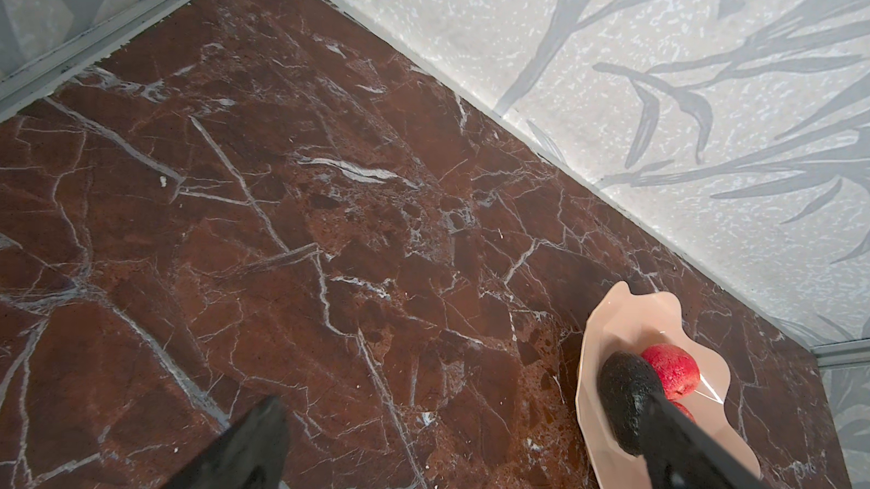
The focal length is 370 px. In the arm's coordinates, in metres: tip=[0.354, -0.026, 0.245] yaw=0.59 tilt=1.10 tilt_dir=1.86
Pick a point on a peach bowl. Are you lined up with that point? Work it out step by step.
Peach bowl: pixel (631, 323)
Going straight down, the gripper lands at: (300, 438)
Gap right in the picture ≈ 0.347 m
Gap up in the picture ≈ 0.112 m
Picture right, in the arm's axes = (cos(yaw), sin(yaw)) = (cos(0.59), sin(0.59)) = (0.831, 0.556)
Picture up, in the arm's axes = (-sin(yaw), cos(yaw)) = (-0.556, 0.831)
Move = gap right · picture right + gap up · picture up = 0.347 · (0.831, 0.556) + 0.112 · (-0.556, 0.831) = (0.226, 0.286) m
New position = tip + move = (0.354, -0.026) + (0.226, 0.286) = (0.580, 0.260) m
Distance to move = √(0.226² + 0.286²) = 0.365 m
Lined up (within 0.02 m)? 0.365 ≥ 0.02, so no
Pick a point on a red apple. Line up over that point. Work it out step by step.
Red apple: pixel (667, 357)
Going straight down, the gripper lands at: (300, 438)
Gap right in the picture ≈ 0.356 m
Gap up in the picture ≈ 0.071 m
Picture right, in the arm's axes = (cos(yaw), sin(yaw)) = (cos(0.59), sin(0.59)) = (0.831, 0.556)
Picture up, in the arm's axes = (-sin(yaw), cos(yaw)) = (-0.556, 0.831)
Move = gap right · picture right + gap up · picture up = 0.356 · (0.831, 0.556) + 0.071 · (-0.556, 0.831) = (0.256, 0.257) m
New position = tip + move = (0.354, -0.026) + (0.256, 0.257) = (0.610, 0.231) m
Distance to move = √(0.256² + 0.257²) = 0.363 m
Lined up before the move (within 0.02 m)? 0.363 ≥ 0.02, so no
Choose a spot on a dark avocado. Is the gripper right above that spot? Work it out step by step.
Dark avocado: pixel (627, 378)
Going straight down, the gripper lands at: (300, 438)
Gap right in the picture ≈ 0.298 m
Gap up in the picture ≈ 0.050 m
Picture right, in the arm's axes = (cos(yaw), sin(yaw)) = (cos(0.59), sin(0.59)) = (0.831, 0.556)
Picture up, in the arm's axes = (-sin(yaw), cos(yaw)) = (-0.556, 0.831)
Move = gap right · picture right + gap up · picture up = 0.298 · (0.831, 0.556) + 0.050 · (-0.556, 0.831) = (0.220, 0.207) m
New position = tip + move = (0.354, -0.026) + (0.220, 0.207) = (0.574, 0.181) m
Distance to move = √(0.220² + 0.207²) = 0.302 m
Lined up (within 0.02 m)? 0.302 ≥ 0.02, so no
